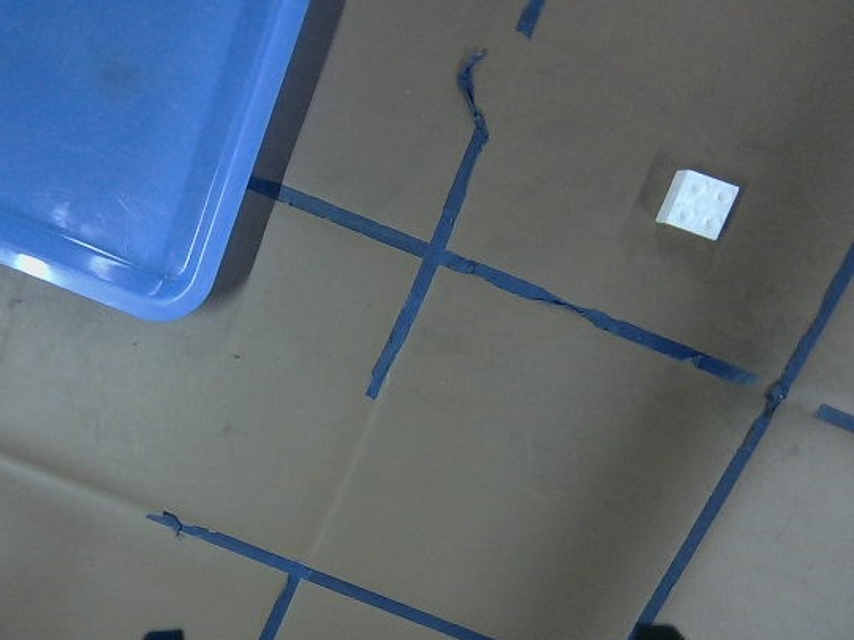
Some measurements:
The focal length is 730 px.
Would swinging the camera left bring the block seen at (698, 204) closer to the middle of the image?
No.
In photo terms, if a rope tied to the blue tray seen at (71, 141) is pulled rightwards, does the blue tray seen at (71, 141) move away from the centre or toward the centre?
Toward the centre.
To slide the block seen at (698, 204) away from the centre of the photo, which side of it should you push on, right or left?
Left.
